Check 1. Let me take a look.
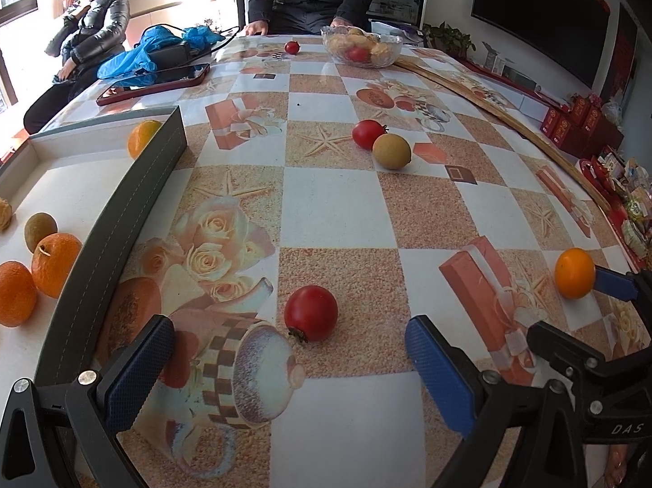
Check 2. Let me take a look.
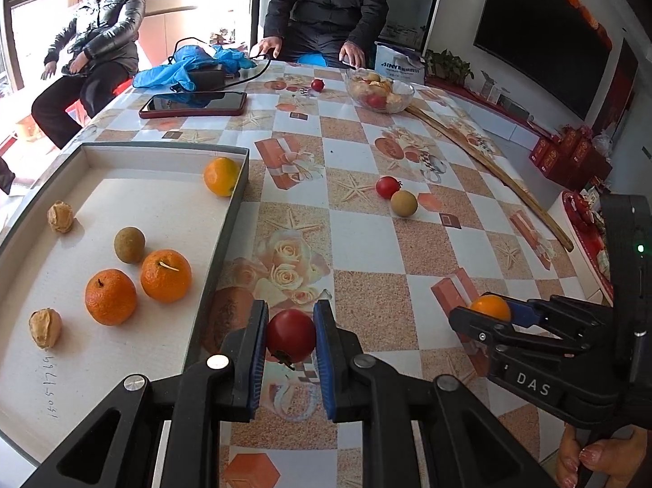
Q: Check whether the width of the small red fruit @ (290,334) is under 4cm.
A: Yes.
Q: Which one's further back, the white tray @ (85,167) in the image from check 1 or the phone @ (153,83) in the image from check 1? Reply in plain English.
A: The phone.
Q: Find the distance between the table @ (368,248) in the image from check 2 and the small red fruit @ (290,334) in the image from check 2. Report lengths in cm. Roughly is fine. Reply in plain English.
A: They're about 15cm apart.
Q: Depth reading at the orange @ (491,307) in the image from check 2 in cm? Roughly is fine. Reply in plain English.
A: About 15cm.
